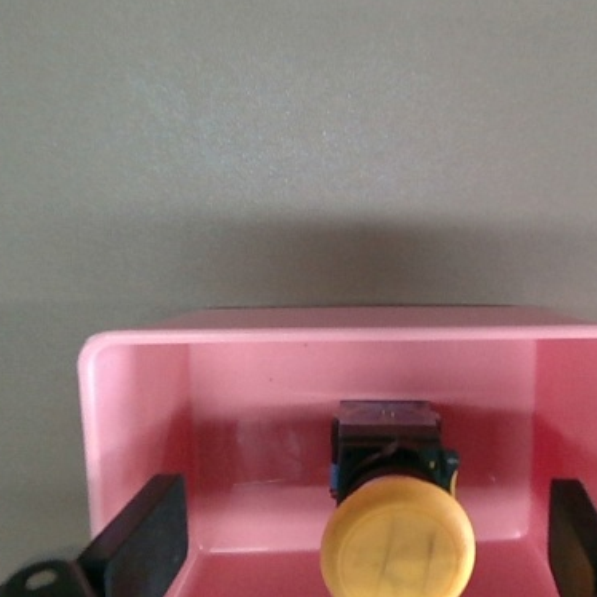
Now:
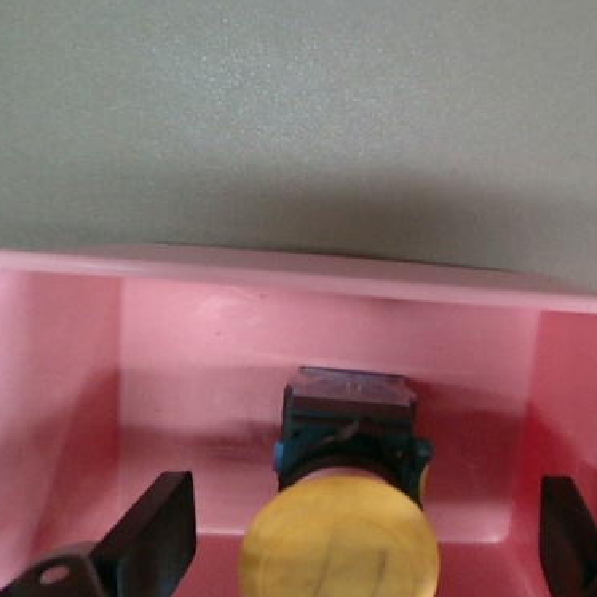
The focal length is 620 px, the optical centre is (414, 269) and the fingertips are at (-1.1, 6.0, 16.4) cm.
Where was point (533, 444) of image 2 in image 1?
[541, 447]
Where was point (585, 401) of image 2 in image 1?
[578, 409]
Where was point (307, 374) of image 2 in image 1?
[347, 406]
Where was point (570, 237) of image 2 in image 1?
[555, 268]
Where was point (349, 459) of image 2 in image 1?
[395, 469]
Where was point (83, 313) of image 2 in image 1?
[169, 371]
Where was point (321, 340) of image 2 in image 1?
[356, 378]
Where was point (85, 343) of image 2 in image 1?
[171, 396]
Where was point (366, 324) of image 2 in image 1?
[391, 362]
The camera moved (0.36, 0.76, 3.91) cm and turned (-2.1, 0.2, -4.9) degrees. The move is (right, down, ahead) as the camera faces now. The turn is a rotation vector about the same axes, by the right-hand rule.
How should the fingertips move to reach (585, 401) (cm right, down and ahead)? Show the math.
Same point in image 1: (578, 409)
Lens distortion: small
Without the rotation = (578, 409) rotated by (2.1, -0.2, 4.9) degrees = (563, 398)
Parallax in x = 563 - 585 = -22 px
Pixels from centre = 563 - 414 = 149 px
Depth = (focal length * move right - pixels from centre * move ahead) / parallax = (620 * 0.36 - 149 * 3.91) / (-22) = (223.2 - 582.59) / (-22) = -359.39 / (-22) = 16.3 cm
Right of the camera = (x - centre x) * depth / focal length = (585 - 414) * 16.3 / 620 = 4.5 cm
Down from the camera = (y - centre y) * depth / focal length = (401 - 269) * 16.3 / 620 = 3.5 cm
Offset = (right, down, depth) - fingertips = (4.5, 3.5, 16.3) - (-1.1, 6.0, 16.4) = (5.6, -2.5, -0.1) cm
Would the fingertips close on that exact spot? no
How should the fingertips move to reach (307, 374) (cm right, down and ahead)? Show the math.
Same point in image 1: (347, 406)
Lens distortion: small
Without the rotation = (347, 406) rotated by (2.1, -0.2, 4.9) degrees = (335, 376)
Parallax in x = 335 - 307 = 28 px
Pixels from centre = 335 - 414 = -79 px
Depth = (focal length * move right - pixels from centre * move ahead) / parallax = (620 * 0.36 - (-79) * 3.91) / 28 = (223.2 - (-308.89)) / 28 = 532.09 / 28 = 19.0 cm
Right of the camera = (x - centre x) * depth / focal length = (307 - 414) * 19.0 / 620 = -3.3 cm
Down from the camera = (y - centre y) * depth / focal length = (374 - 269) * 19.0 / 620 = 3.2 cm
Offset = (right, down, depth) - fingertips = (-3.3, 3.2, 19.0) - (-1.1, 6.0, 16.4) = (-2.2, -2.8, 2.6) cm
Would the fingertips close on that exact spot? no
